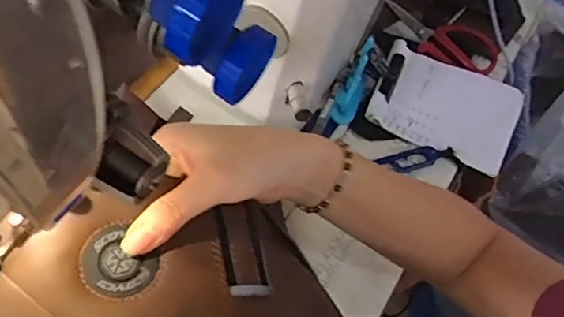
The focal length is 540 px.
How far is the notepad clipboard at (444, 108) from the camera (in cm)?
55.3
